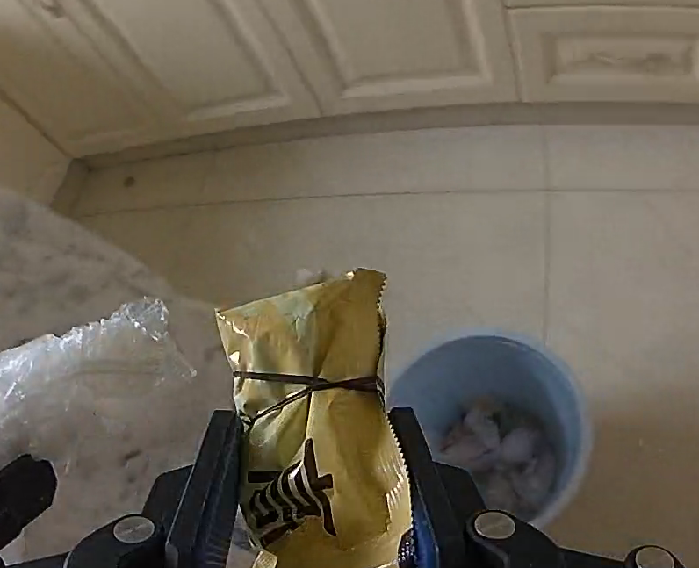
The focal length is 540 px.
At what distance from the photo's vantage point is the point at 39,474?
5.18 inches

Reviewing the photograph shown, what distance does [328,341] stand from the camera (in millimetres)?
112

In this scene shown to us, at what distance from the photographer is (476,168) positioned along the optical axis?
1009mm

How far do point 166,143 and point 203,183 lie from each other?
17.9 centimetres

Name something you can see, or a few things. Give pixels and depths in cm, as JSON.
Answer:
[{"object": "tiled floor", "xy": [628, 236], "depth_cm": 84.7}, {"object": "gold snack bag", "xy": [320, 438], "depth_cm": 10.0}, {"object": "blue bin", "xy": [549, 377], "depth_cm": 59.0}]

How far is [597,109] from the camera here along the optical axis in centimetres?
92.7

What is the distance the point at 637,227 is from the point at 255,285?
28.45 inches

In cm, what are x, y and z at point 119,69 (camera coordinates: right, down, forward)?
(-48.8, -46.5, 103.2)

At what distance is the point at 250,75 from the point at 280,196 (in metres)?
0.27

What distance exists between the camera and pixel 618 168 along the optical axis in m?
0.91

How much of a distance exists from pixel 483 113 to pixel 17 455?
40.63 inches

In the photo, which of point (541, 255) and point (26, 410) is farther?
point (541, 255)

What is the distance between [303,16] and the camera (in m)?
0.85

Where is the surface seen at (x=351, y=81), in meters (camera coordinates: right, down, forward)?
(0.008, -0.386, 0.986)

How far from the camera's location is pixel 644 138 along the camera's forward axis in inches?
36.05

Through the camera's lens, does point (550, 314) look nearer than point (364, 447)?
No

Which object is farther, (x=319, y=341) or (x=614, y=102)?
(x=614, y=102)

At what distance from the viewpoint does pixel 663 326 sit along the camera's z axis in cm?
76.1
